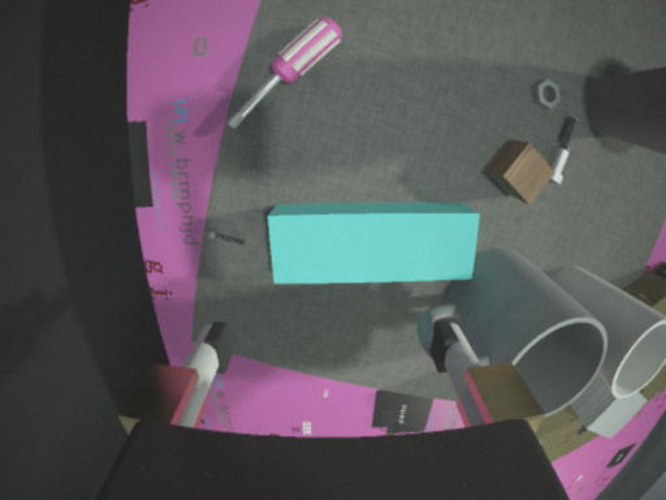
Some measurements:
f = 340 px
Prompt: Is the cup located at x=621, y=330 at less than 6 cm from the camera? Answer yes or no.
Response: no

Prompt: which of the mug located at x=517, y=320 and the nut located at x=550, y=93 does the camera see from farther away
Response: the nut

Prompt: Give me the direct distance from the point at x=420, y=134 to the nut located at x=550, y=93.
Response: around 10.9 cm

Prompt: Need depth of the bolt located at x=217, y=236 from the camera.
Response: around 23.3 cm

Prompt: What's the camera depth reading for the screwdriver located at x=294, y=61?
Response: around 17.9 cm

